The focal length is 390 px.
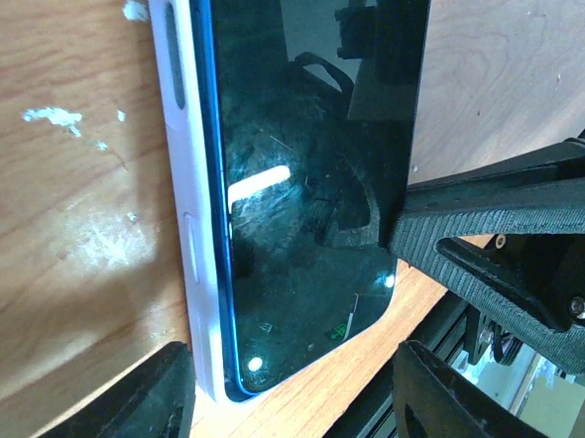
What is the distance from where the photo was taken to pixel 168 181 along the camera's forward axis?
9.1cm

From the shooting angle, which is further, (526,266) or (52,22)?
(526,266)

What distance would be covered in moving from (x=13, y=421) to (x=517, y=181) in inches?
6.32

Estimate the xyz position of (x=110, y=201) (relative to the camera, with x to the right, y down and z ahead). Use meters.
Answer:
(-0.039, -0.004, 0.082)

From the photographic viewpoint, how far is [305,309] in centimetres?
11.7

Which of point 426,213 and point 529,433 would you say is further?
point 426,213

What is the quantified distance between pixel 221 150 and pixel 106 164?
0.078ft

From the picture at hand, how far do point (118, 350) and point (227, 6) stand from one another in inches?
3.18

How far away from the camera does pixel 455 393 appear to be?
0.065 meters

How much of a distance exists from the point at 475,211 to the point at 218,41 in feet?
0.295

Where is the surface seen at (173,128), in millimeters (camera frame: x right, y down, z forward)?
(-25, -19, 81)

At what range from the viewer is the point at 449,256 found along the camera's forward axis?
13.1 cm

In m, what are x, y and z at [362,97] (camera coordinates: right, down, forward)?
(0.019, -0.033, 0.105)

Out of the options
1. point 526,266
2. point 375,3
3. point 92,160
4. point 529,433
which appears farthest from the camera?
point 526,266

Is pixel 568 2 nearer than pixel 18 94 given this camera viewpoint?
No

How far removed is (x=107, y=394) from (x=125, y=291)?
30mm

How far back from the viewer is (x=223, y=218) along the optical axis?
8.7 centimetres

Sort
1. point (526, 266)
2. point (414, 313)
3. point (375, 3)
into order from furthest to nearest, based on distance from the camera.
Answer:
1. point (414, 313)
2. point (526, 266)
3. point (375, 3)

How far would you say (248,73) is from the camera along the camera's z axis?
80mm

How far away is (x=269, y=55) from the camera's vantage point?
82 mm

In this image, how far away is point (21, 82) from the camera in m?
0.066

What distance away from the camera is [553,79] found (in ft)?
0.982

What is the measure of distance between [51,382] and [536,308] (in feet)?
0.485
